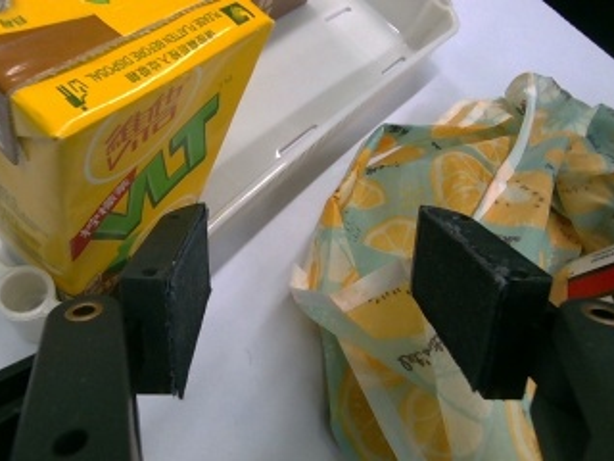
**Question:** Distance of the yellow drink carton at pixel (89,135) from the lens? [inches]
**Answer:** 2.8in, roughly.

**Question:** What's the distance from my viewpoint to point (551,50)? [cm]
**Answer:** It's 41.7cm away.

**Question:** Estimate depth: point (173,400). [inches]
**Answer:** That's 6.1in.

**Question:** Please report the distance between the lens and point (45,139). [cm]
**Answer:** It's 6.8cm away.

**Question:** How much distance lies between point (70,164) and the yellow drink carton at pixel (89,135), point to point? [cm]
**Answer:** Estimated: 0.7cm.

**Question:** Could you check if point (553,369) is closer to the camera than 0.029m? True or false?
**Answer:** False

